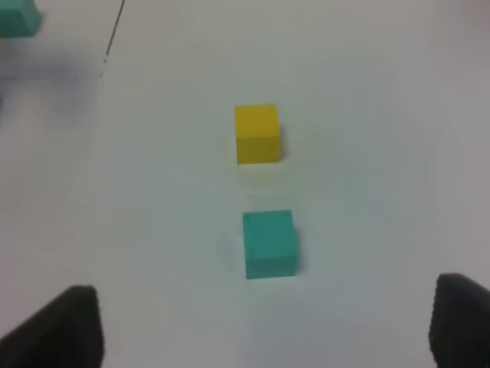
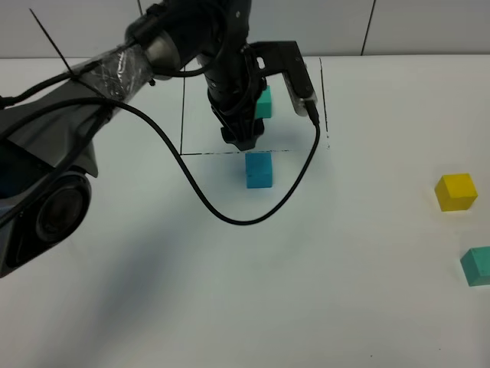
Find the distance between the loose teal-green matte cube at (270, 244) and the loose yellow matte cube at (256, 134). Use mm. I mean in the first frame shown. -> 108
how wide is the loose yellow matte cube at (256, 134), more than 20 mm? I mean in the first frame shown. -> Yes
